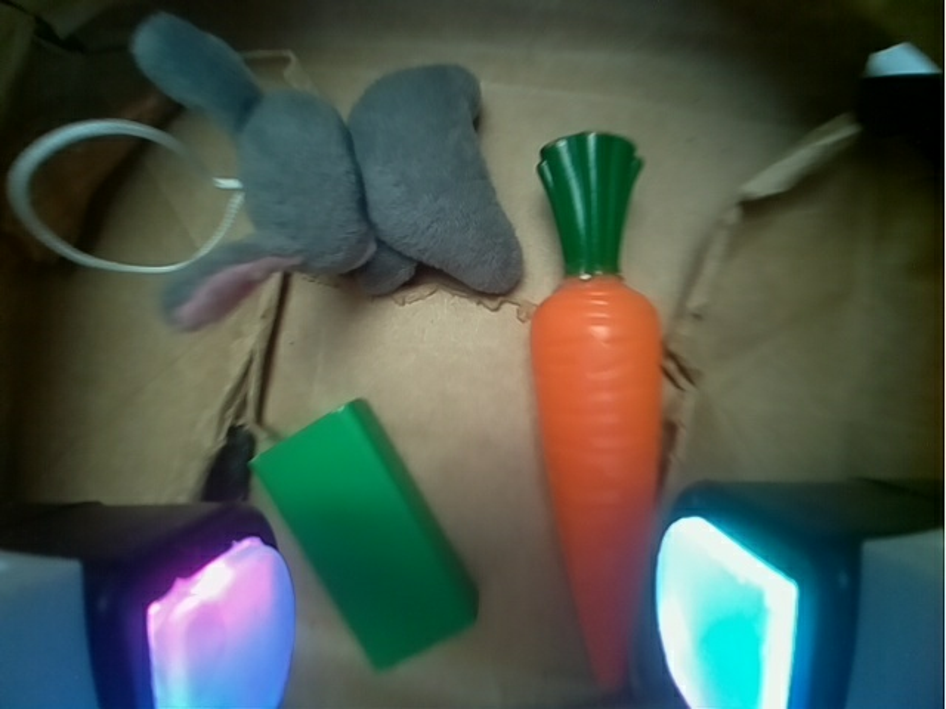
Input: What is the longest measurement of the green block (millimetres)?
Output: 61 mm end to end.
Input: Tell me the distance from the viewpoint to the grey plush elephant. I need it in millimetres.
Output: Roughly 98 mm from the viewpoint.
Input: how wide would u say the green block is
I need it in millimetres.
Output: 31 mm wide.
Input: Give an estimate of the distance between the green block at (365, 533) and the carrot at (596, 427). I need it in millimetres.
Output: Around 59 mm.
